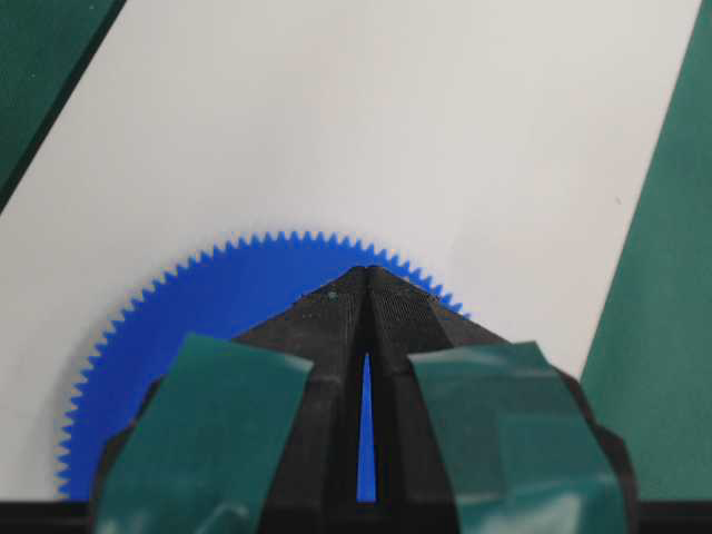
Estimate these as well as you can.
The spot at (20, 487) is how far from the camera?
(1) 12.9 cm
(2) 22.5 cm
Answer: 2
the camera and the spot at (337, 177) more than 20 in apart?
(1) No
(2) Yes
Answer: 1
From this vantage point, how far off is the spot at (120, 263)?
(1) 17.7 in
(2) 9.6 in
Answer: 2
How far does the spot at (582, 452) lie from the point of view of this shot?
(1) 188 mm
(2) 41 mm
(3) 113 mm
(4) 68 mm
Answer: 4
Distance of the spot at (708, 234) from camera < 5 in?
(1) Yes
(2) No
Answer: 2
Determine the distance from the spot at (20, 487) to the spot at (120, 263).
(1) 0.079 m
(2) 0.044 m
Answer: 1
